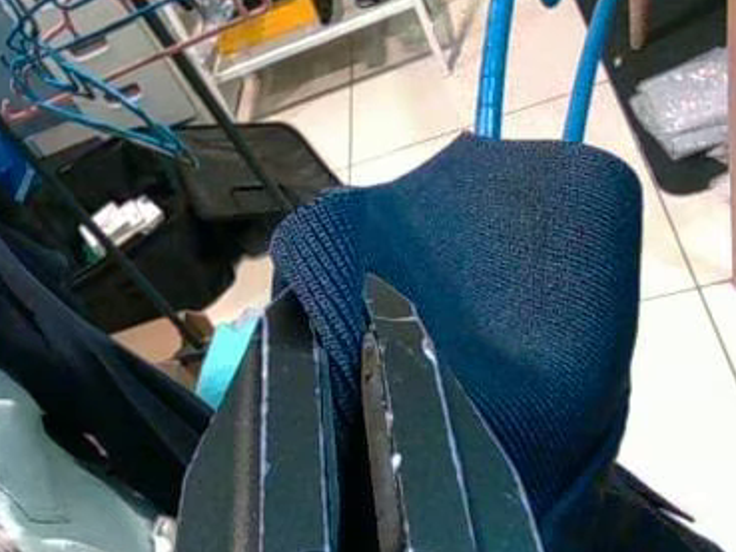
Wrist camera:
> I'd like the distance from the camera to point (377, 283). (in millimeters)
Approximately 96 mm.
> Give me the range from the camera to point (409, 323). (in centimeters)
The camera is 8.7 cm from point (409, 323).
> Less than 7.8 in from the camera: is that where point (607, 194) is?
Yep.
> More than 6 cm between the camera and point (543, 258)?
Yep.
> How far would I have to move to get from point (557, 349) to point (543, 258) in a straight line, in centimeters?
It's about 1.6 cm.
